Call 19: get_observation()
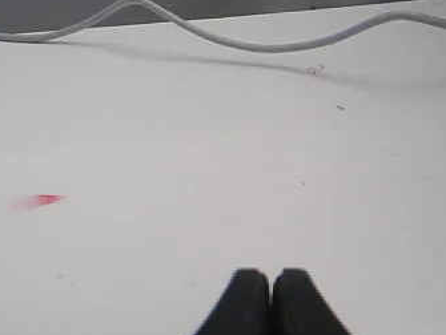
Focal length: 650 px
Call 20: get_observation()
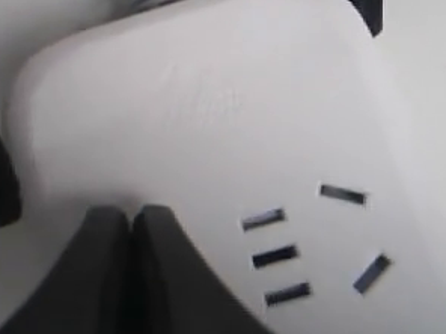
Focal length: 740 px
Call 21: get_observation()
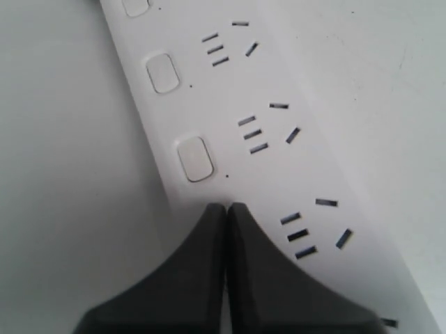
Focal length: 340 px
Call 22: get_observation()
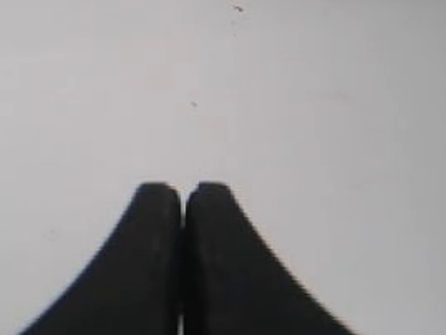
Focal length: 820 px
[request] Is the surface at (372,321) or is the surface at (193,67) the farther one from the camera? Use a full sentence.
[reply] When the surface at (372,321) and the surface at (193,67) are compared by camera distance, the farther is the surface at (193,67).
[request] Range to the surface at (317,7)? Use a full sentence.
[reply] The estimated depth of the surface at (317,7) from the camera is 19.9 inches.
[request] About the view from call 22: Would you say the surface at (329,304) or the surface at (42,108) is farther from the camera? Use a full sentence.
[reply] Between the surface at (329,304) and the surface at (42,108), the object deeper in the scene is the surface at (42,108).
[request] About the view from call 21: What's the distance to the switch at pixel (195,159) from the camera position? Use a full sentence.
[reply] Seen from the camera, the switch at pixel (195,159) lies at a depth of 5.0 inches.
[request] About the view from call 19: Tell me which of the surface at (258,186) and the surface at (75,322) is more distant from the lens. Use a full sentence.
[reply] Out of the surface at (258,186) and the surface at (75,322), the one further from the camera is the surface at (258,186).
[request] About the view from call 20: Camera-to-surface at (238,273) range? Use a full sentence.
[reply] The surface at (238,273) appears at a camera distance of 4.7 inches.
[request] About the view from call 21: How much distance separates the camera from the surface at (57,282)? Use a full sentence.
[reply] The camera sees the surface at (57,282) at a depth of 5.4 inches.
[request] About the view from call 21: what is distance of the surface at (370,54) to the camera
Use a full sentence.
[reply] Relative to the camera, the surface at (370,54) sits at a depth of 5.5 inches.
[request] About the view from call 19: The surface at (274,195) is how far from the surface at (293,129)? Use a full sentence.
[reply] Measured in 3D, the distance from the surface at (293,129) to the surface at (274,195) is 3.1 inches.
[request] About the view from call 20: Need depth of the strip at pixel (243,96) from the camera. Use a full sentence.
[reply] From where the picture was taken, the strip at pixel (243,96) is about 4.8 inches away.
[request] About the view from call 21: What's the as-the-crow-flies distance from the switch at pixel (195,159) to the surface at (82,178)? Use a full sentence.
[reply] From the switch at pixel (195,159) to the surface at (82,178) it is 2.1 inches.
